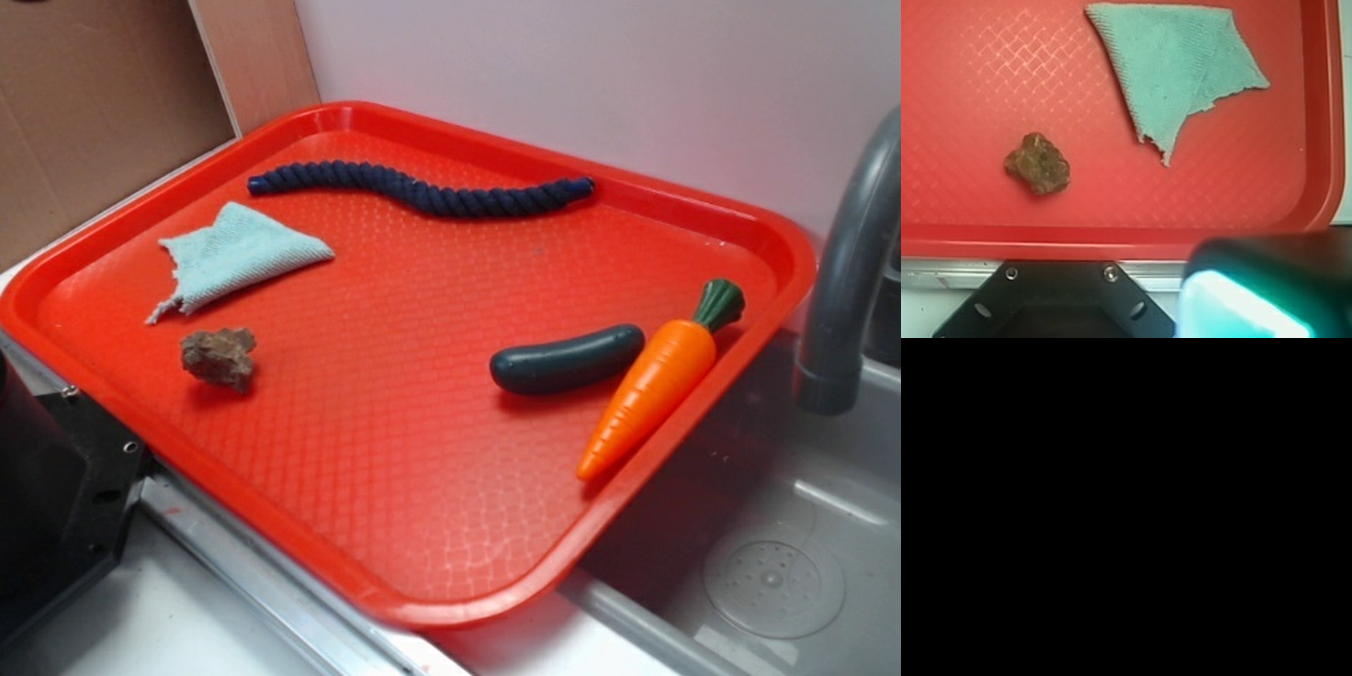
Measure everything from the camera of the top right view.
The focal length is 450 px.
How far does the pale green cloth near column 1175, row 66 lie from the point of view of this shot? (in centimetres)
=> Roughly 29.3cm
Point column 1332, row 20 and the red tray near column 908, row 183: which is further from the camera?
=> Point column 1332, row 20
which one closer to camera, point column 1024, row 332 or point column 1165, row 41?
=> Point column 1024, row 332
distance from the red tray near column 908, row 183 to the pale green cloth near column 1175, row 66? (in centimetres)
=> Roughly 18.3cm
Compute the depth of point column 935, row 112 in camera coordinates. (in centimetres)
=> Roughly 26.2cm
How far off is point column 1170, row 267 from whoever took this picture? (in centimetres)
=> Roughly 29.5cm
